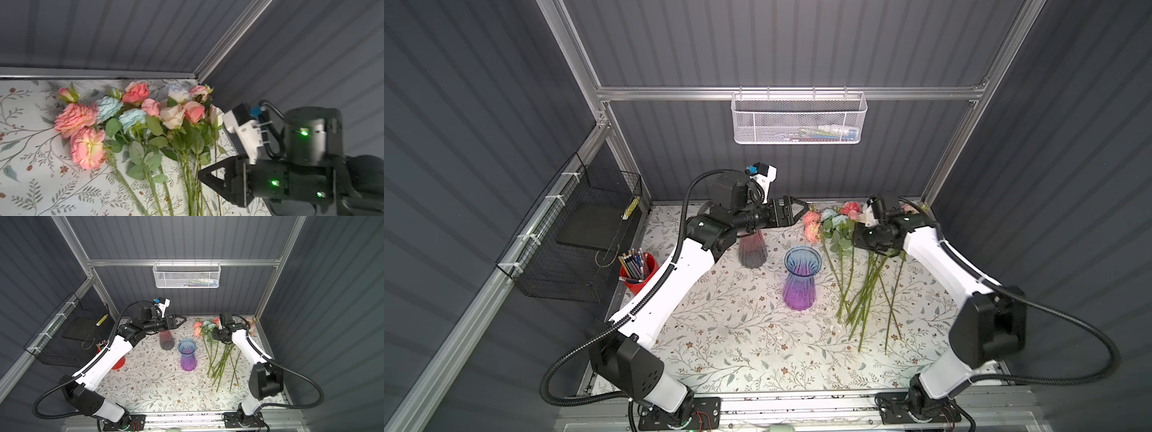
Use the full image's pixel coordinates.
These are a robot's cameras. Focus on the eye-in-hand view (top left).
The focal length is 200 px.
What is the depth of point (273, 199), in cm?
30.6
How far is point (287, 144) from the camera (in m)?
0.275
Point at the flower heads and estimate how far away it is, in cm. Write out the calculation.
Pixel: (135, 118)
Endpoints: (121, 124), (144, 112)
Size in the image = sqrt((144 - 121)^2 + (124 - 112)^2) = 26 px
True size ≈ 5.7 cm
Depth = focal length * true size / size in the image = 200 * 5.7 / 26 = 43.8 cm
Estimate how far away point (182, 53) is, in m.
0.687
